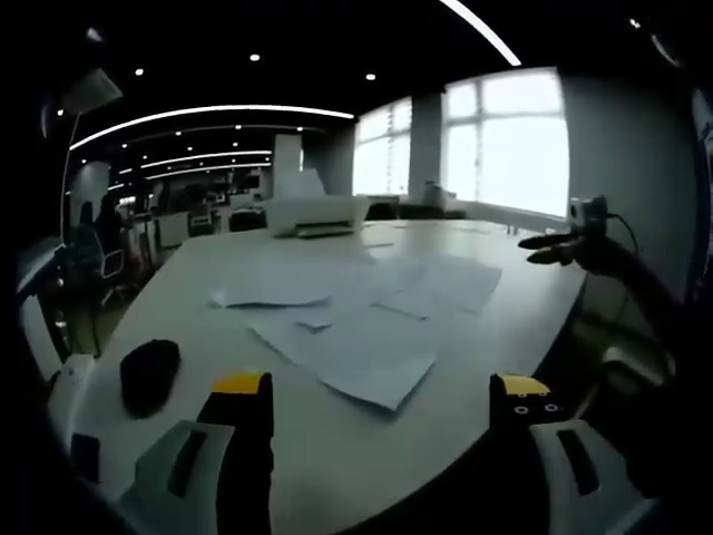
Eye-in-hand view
Input: Quick one: depth of the point at 510,236 in centimeters? Return JSON.
Output: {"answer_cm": 120}
Input: How far into the scene is the point at 489,136, counting from the camera in centimeters? Return JSON.
Output: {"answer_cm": 227}
Input: I'm trying to figure out if the point at 312,154 or the point at 430,303 is closer to the camera. Which? Return JSON.
Output: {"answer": "point at 430,303"}
